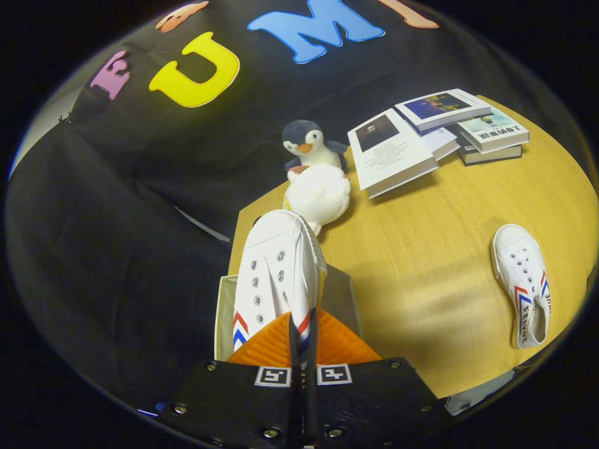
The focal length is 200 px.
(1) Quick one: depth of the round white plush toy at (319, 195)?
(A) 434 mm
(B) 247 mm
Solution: A
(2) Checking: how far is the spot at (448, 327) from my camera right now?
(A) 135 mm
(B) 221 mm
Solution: B
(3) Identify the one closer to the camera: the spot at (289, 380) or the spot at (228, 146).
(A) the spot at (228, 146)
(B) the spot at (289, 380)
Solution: B
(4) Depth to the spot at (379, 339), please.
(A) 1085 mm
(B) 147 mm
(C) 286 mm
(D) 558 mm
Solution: C
